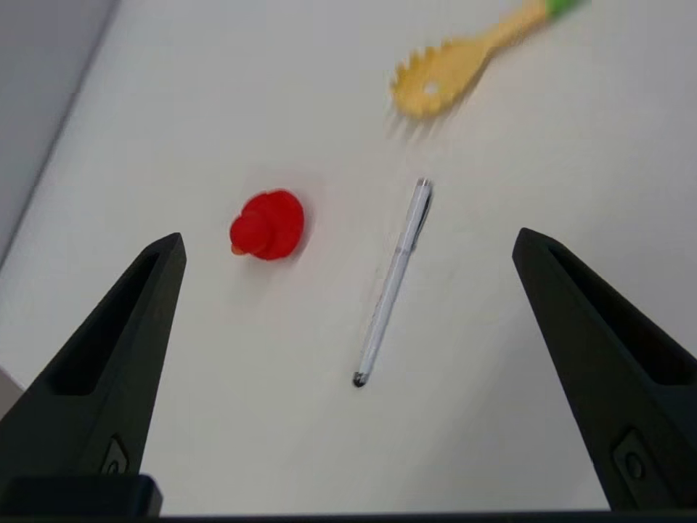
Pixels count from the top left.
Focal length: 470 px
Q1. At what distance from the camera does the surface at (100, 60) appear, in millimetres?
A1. 382mm

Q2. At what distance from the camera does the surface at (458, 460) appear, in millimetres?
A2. 292mm

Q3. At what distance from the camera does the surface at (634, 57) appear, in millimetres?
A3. 271mm

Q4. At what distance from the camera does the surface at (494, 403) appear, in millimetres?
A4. 287mm

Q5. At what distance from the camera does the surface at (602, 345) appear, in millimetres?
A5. 91mm

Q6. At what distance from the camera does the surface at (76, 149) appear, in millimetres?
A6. 387mm

